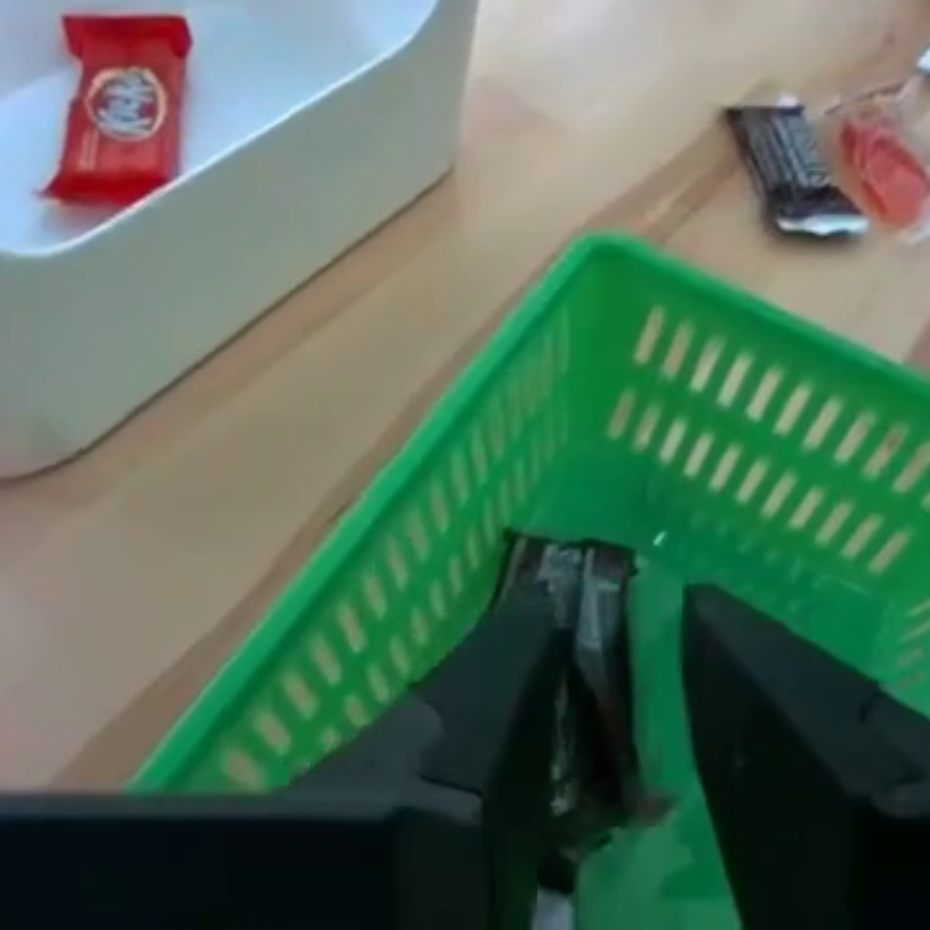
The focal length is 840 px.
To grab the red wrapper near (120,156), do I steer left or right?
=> Left
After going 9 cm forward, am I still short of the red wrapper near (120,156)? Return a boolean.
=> True
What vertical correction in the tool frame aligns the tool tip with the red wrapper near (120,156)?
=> Up by 5.9 cm
